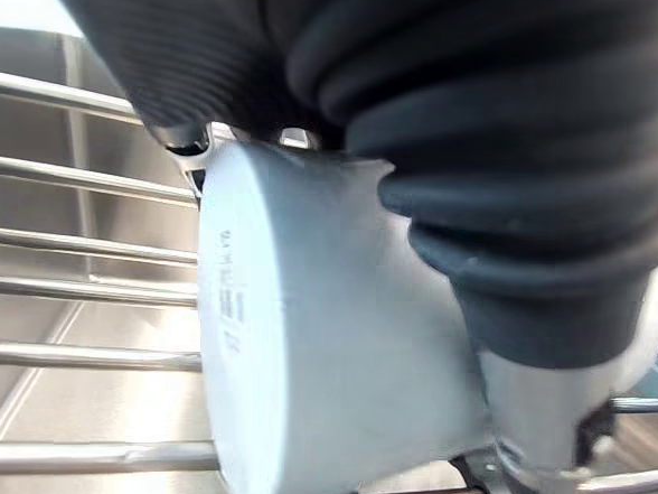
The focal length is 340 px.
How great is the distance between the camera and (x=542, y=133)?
47mm

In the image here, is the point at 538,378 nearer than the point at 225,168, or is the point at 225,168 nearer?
the point at 538,378

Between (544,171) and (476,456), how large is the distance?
0.094 metres

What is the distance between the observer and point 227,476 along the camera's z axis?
9.1 cm

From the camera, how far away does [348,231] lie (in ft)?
0.238

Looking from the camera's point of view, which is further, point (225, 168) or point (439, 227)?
point (225, 168)

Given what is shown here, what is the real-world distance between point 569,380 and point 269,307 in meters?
0.063

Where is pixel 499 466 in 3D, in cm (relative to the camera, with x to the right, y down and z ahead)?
(4.4, 5.7, 8.4)

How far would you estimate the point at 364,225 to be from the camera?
7.3 centimetres

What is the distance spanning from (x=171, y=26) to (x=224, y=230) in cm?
4.6

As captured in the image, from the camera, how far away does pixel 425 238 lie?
0.200ft

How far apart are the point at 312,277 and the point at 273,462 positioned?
0.038 meters

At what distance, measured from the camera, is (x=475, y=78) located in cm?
4.7

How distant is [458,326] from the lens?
7.8 centimetres

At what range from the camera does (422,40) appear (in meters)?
0.048

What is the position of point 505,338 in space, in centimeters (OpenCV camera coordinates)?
(3.5, 1.8, 6.5)

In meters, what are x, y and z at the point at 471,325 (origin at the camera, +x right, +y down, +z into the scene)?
(0.030, 0.016, 0.070)

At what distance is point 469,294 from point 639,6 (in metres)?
0.045

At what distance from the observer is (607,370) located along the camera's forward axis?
0.065 m

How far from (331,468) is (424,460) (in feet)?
0.082

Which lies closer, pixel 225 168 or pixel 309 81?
pixel 309 81
